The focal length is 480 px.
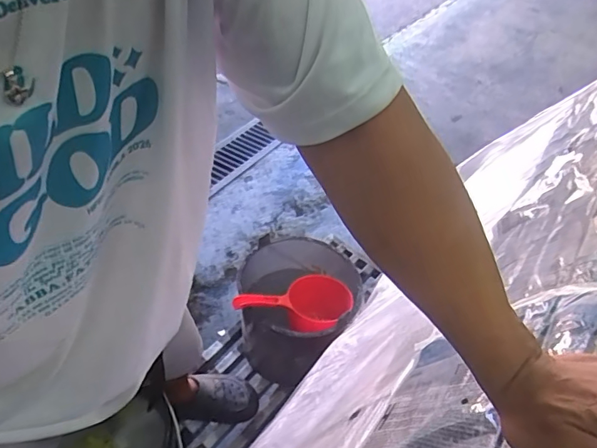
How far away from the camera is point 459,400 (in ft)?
1.378

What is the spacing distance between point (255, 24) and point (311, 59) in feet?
0.125

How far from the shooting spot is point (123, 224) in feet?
1.159

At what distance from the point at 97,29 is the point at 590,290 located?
433 millimetres

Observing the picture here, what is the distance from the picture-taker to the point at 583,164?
28.03 inches

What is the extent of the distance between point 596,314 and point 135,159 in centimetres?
38.4

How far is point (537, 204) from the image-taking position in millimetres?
698

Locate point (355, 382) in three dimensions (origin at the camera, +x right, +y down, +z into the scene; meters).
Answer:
(0.087, 0.243, 0.737)

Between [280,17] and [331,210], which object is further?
[331,210]

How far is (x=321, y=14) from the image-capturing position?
27.9 centimetres

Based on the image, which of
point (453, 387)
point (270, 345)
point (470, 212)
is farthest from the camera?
point (270, 345)

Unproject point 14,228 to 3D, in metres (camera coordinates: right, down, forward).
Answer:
(-0.145, 0.002, 0.246)

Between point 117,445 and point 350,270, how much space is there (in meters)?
0.651

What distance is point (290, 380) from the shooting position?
1245 mm

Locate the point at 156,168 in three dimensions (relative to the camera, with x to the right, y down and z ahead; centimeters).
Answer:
(-9.4, -3.7, 32.0)

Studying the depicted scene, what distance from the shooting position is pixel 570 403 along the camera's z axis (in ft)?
0.954

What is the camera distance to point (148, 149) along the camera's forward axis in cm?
31.2

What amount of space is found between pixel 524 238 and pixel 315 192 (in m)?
2.238

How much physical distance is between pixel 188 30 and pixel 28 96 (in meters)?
0.101

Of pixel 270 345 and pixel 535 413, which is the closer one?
pixel 535 413

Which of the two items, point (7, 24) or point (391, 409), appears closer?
point (7, 24)

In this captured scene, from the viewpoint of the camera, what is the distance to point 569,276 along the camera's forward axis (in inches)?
18.61

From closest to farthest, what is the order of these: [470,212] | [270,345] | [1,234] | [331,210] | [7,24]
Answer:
[7,24]
[1,234]
[470,212]
[270,345]
[331,210]
